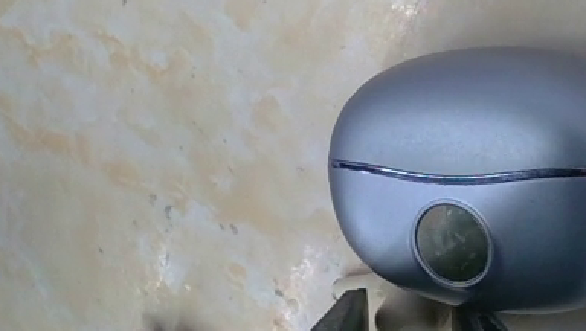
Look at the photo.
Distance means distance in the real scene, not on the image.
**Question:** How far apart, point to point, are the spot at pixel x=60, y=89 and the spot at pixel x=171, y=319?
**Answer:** roughly 8.3cm

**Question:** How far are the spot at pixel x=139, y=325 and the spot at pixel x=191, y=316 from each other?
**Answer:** roughly 3.1cm

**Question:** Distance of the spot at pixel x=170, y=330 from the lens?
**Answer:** roughly 22.9cm

